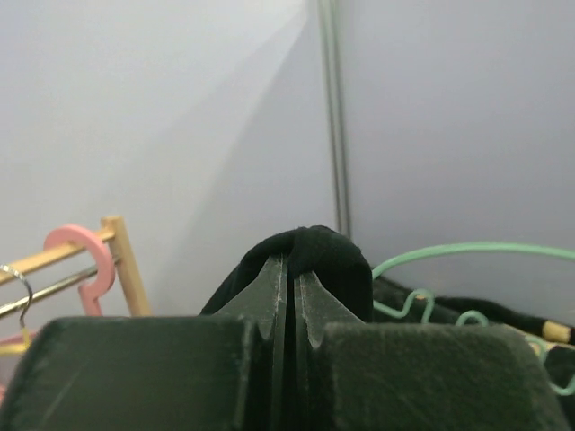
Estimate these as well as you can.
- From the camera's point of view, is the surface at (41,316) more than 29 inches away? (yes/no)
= No.
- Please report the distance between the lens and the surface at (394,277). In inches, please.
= 32.3
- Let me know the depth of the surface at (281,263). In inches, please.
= 4.9
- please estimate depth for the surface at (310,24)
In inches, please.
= 28.5
